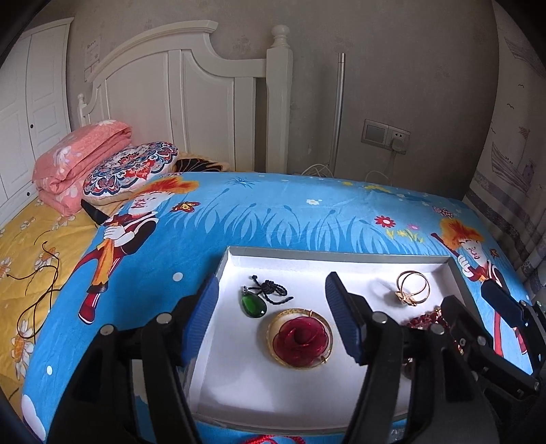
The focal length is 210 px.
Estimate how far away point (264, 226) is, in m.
0.299
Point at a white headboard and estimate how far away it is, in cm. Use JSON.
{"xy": [166, 82], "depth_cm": 66.4}
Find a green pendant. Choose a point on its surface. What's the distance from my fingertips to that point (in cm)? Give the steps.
Where the fingertips would meet: at (271, 279), depth ≈ 13.1 cm
Green pendant: at (255, 307), depth ≈ 18.9 cm
Forward = object depth − fingertip depth = 18.9 − 13.1 = 5.8 cm
Right of the fingertips ≈ -1.6 cm
Down from the fingertips ≈ 4.3 cm
Distance = √(forward² + right² + down²) = √(5.8² + (-1.6)² + 4.3²) = 7.4 cm
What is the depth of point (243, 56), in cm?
58.1
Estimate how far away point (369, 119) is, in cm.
60.0
